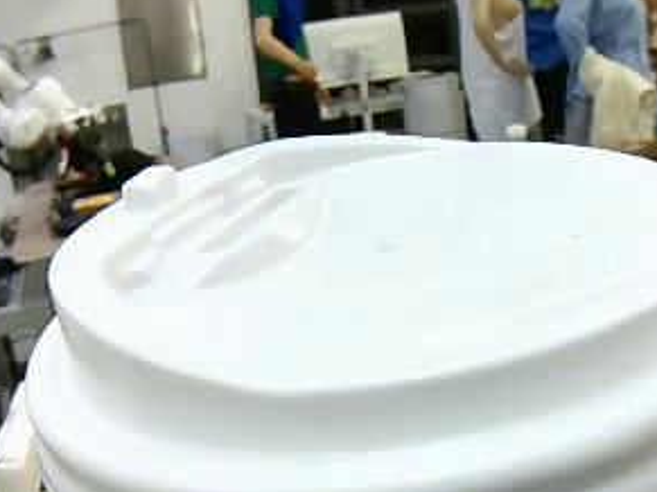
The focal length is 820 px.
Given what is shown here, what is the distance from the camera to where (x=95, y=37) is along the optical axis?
19.792 ft

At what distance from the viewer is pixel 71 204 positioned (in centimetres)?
229.3

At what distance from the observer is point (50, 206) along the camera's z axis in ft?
7.839

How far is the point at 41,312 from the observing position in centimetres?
209.2

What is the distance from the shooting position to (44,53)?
19.494 ft

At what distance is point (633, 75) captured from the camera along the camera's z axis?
8.551 feet

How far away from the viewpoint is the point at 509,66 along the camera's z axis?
3.087 m

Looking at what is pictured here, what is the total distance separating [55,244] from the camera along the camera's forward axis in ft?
6.534
